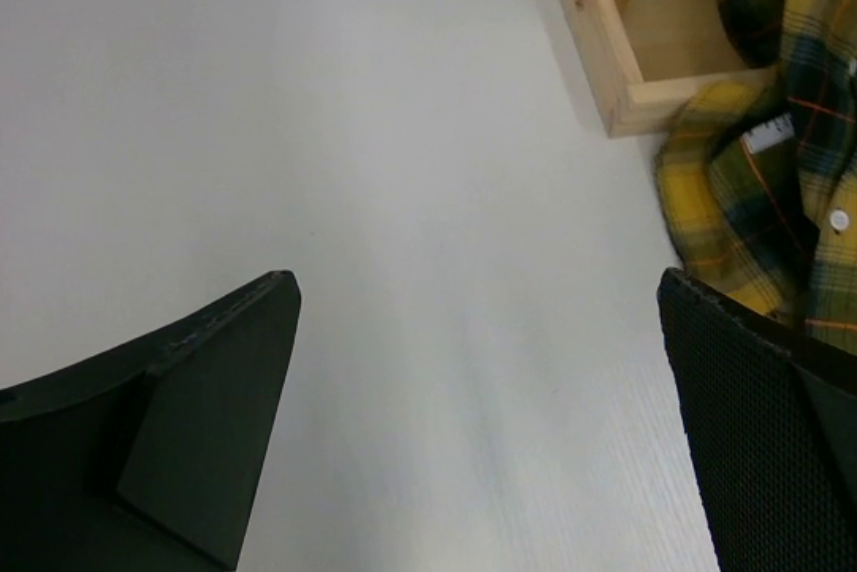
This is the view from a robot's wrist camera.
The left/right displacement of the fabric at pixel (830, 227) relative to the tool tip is 221 mm to the right.
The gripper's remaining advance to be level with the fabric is 153 mm.
